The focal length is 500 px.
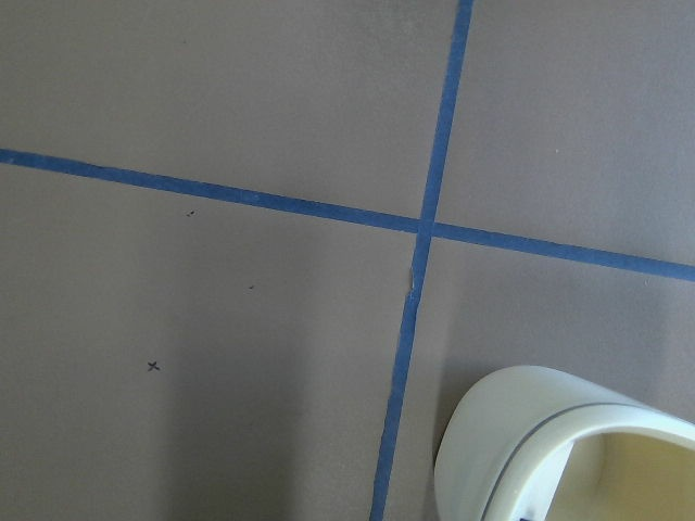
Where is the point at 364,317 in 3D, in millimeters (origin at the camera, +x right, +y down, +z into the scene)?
(11, 40, 342)

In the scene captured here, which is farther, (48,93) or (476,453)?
(48,93)

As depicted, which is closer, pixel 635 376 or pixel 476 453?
pixel 476 453

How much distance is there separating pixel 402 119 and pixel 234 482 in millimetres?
273

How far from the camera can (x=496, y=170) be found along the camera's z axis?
0.343 metres

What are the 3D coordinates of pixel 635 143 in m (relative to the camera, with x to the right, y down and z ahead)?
(0.196, -0.079, 0.343)

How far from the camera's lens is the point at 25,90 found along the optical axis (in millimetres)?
344

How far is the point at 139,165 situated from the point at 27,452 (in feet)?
0.693

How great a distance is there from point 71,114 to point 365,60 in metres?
0.205

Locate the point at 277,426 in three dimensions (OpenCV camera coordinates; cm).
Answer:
(-4.9, 11.4, 34.2)

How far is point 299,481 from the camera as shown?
1.123 ft

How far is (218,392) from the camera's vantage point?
1.124ft

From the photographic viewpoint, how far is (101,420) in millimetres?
343

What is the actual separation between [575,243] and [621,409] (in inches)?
6.09

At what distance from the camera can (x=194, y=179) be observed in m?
0.343

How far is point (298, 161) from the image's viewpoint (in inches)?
13.50

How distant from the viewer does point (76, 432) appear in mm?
343

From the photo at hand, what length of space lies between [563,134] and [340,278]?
181 mm

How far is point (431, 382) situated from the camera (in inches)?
13.47

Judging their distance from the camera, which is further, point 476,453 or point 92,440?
point 92,440

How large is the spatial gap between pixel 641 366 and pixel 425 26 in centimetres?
27.5
